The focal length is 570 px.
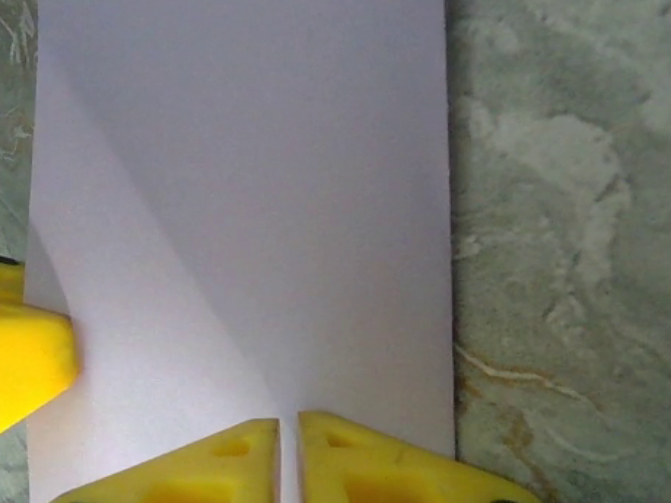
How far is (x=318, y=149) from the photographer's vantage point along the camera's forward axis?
0.077m

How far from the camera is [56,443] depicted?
5.35 inches

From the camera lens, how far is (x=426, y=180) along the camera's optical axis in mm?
68

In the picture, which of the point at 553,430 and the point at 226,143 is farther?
the point at 226,143

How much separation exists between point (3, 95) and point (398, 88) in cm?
13.4

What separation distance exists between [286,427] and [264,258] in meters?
0.028

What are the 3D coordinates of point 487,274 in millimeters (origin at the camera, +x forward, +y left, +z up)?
(67, -17, -3)

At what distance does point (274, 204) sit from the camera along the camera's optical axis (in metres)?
0.084

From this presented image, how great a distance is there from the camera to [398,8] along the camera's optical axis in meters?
0.065

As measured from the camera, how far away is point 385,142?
0.230ft

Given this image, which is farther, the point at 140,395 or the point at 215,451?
the point at 140,395

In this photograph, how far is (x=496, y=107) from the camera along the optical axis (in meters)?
0.061

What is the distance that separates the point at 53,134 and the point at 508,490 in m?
0.109

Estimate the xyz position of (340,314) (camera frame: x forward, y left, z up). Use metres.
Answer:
(0.081, -0.001, -0.009)

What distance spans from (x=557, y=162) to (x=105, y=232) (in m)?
0.087

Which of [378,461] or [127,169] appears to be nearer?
[378,461]

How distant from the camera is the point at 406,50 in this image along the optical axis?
6.6 centimetres

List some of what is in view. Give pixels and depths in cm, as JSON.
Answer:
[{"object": "sheet", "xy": [239, 95], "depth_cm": 8.4}]
